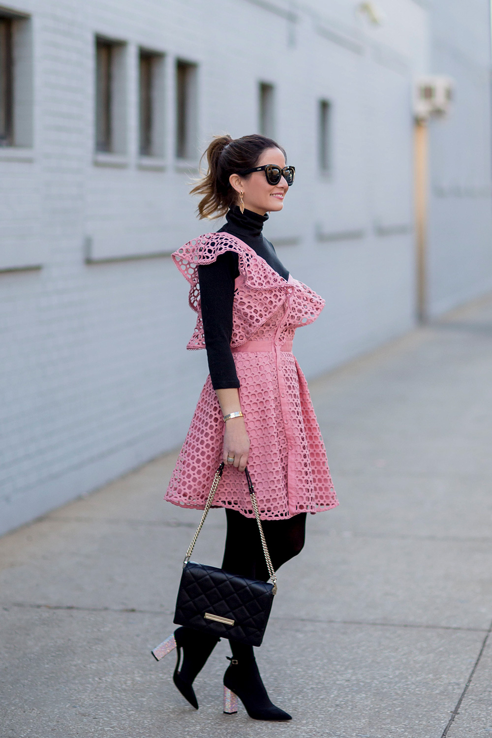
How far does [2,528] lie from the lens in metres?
5.88

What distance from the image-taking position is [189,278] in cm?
362

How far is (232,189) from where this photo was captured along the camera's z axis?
3506 mm

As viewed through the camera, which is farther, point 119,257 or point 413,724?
point 119,257

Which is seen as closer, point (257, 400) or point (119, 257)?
point (257, 400)

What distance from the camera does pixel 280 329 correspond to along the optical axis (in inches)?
140

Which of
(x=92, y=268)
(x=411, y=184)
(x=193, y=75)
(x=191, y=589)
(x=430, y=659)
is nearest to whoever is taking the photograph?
(x=191, y=589)

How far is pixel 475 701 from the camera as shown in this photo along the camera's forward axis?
3729mm

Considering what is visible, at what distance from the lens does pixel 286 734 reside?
3.48 metres

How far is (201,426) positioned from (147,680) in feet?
3.50

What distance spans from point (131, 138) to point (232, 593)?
16.1 ft

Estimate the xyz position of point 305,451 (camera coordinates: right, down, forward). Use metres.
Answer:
(0.19, 0.27, 3.55)

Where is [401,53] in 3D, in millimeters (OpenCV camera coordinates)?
(2412, -4881, 16734)

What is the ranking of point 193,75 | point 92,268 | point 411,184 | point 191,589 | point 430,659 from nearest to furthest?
point 191,589 < point 430,659 < point 92,268 < point 193,75 < point 411,184

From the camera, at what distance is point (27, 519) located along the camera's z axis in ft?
20.1

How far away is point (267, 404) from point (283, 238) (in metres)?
7.66

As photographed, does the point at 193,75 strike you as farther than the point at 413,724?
Yes

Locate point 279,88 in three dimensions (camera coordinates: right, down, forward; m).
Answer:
(0.34, -2.85, 10.98)

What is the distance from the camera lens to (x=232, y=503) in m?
3.48

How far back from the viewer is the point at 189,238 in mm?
8461

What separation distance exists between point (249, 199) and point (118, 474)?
13.5ft

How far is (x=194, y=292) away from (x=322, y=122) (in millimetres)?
9783

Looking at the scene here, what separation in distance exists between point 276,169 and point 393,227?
42.5 feet
